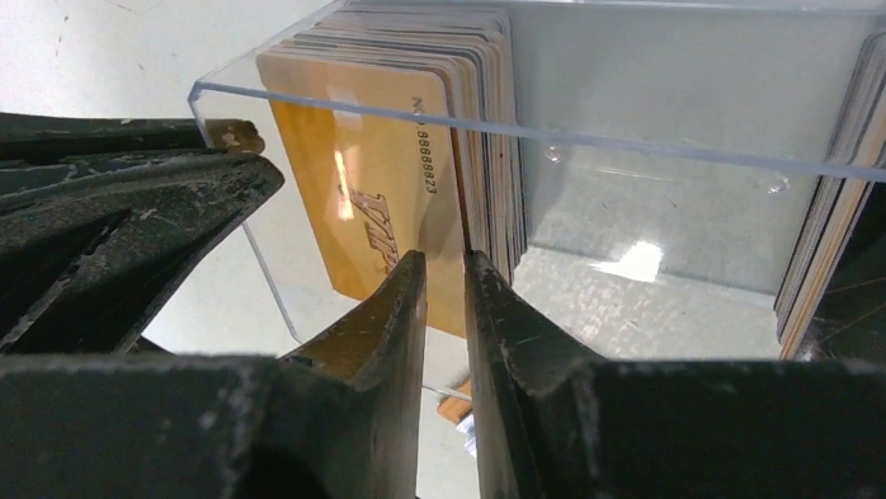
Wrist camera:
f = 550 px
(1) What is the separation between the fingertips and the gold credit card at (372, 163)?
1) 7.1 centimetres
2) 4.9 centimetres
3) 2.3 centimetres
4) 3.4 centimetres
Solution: 4
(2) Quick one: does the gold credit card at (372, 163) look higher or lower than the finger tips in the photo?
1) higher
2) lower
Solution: 1
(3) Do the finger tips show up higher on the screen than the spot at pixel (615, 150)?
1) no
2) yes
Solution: 1
